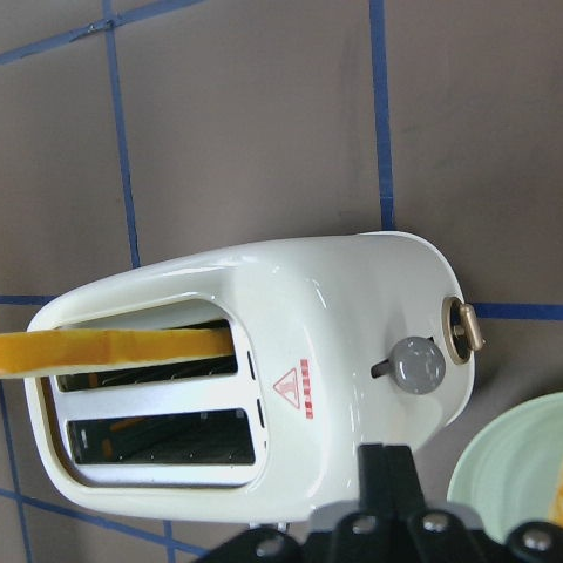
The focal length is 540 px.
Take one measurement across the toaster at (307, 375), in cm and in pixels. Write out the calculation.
True size ≈ 25.9 cm
Edge pixels: (33, 426), (479, 344)
Size in the image = √((479 - 33)² + (426 - 344)²) = 453 px
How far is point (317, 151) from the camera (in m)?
0.387
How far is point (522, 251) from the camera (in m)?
0.335
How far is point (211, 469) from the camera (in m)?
0.258
